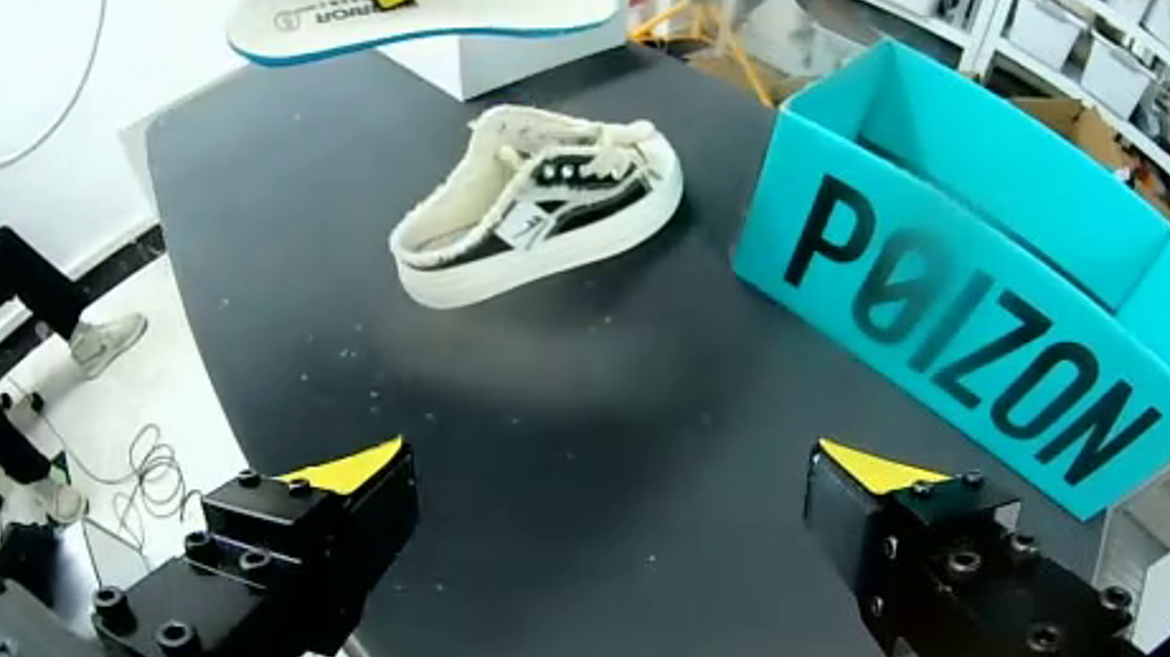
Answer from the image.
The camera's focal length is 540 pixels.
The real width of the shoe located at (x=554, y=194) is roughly 13.8 cm.
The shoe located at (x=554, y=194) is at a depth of 39.1 cm.
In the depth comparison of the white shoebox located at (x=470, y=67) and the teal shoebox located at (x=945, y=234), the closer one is the teal shoebox.
